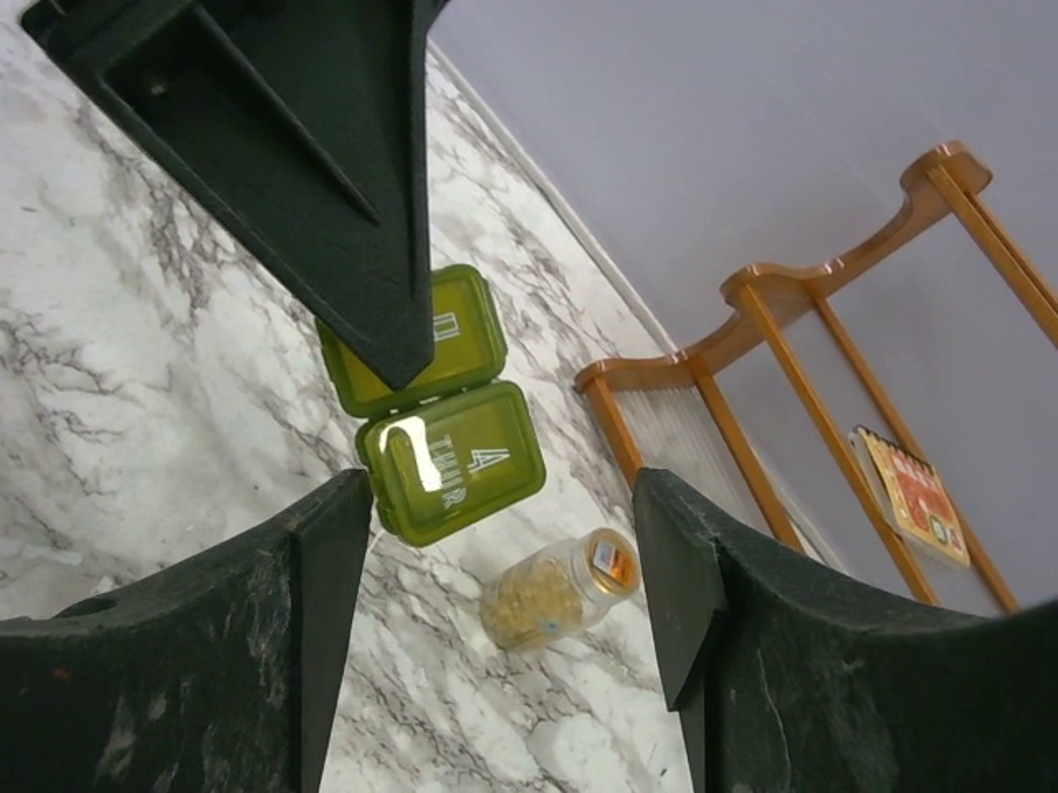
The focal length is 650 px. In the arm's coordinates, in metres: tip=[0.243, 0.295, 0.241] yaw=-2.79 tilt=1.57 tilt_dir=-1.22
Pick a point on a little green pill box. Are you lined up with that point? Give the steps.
Little green pill box: pixel (453, 461)
Going straight down, the gripper lands at: (497, 483)
Gap right in the image ~ -0.010 m
Gap up in the image ~ 0.004 m
Image right, in the arm's axes = (cos(yaw), sin(yaw)) = (cos(-2.79), sin(-2.79)) = (-0.939, -0.344)
Image up, in the arm's axes = (-sin(yaw), cos(yaw)) = (0.344, -0.939)
Move = gap right * image right + gap up * image up = -0.010 * (-0.939, -0.344) + 0.004 * (0.344, -0.939) = (0.011, 0.000) m
Goal = tip + move = (0.243, 0.295) + (0.011, 0.000) = (0.254, 0.295) m
Length of the move = sqrt(0.011**2 + 0.000**2) = 0.011 m
Lined up (within 0.02 m)? 0.011 < 0.02, so yes
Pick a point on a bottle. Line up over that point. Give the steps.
Bottle: pixel (559, 590)
Going straight down, the gripper lands at: (497, 483)
Gap right in the image ~ 0.138 m
Gap up in the image ~ 0.061 m, after correcting for the viewing angle (in raw pixels, the point is below the landing spot)
Image right, in the arm's axes = (cos(yaw), sin(yaw)) = (cos(-2.79), sin(-2.79)) = (-0.939, -0.344)
Image up, in the arm's axes = (-sin(yaw), cos(yaw)) = (0.344, -0.939)
Move = gap right * image right + gap up * image up = 0.138 * (-0.939, -0.344) + 0.061 * (0.344, -0.939) = (-0.109, -0.105) m
Goal = tip + move = (0.243, 0.295) + (-0.109, -0.105) = (0.134, 0.190) m
Length of the move = sqrt((-0.109)**2 + (-0.105)**2) = 0.151 m
Lined up before the move (within 0.02 m)? 0.151 >= 0.02, so no
